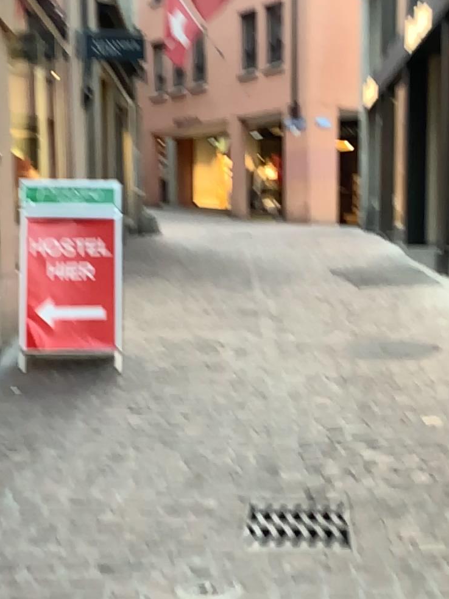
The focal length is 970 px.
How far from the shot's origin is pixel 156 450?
13.7 feet

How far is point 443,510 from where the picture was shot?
3.41 metres

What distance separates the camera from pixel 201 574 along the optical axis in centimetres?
293

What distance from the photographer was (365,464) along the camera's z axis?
13.1ft

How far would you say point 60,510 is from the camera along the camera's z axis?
3466 millimetres

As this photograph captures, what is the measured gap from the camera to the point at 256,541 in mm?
3182

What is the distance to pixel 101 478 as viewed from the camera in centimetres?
382
